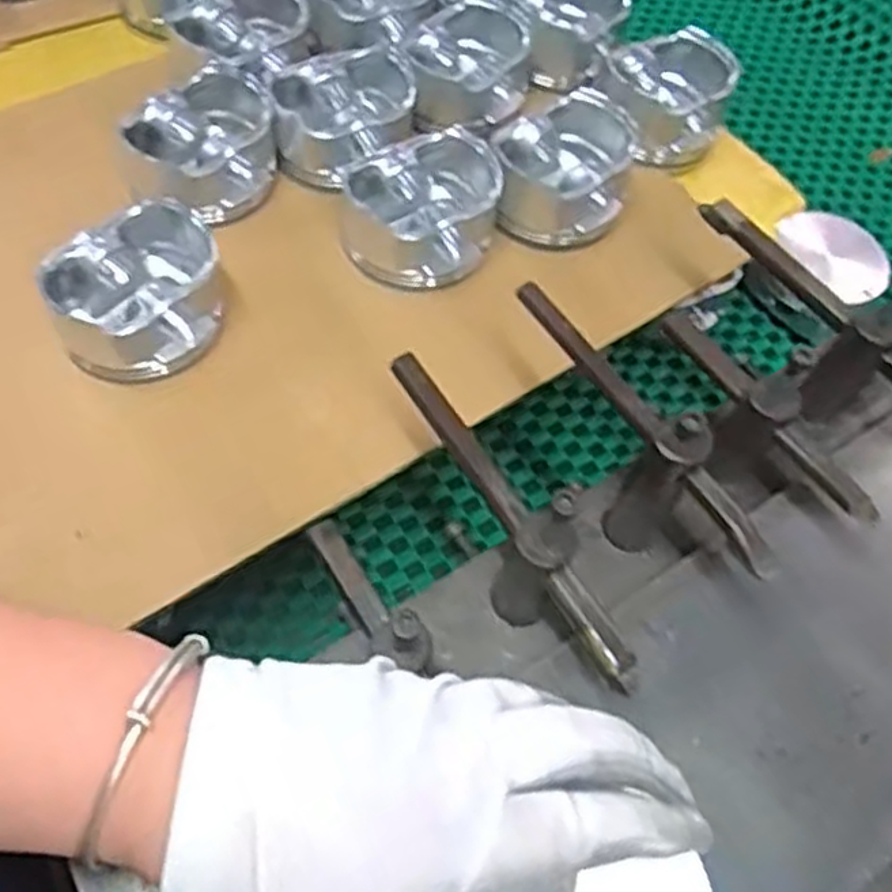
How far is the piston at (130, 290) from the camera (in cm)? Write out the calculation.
Edge pixels: (39, 290), (224, 292)
True size ≈ 8.9 cm
Size in the image = sqrt((224 - 39)^2 + (292 - 290)^2) = 185 px
Focal length ≈ 910 px
Distance = focal length * true size / size in the image = 910 * 8.9 / 185 = 43.8 cm
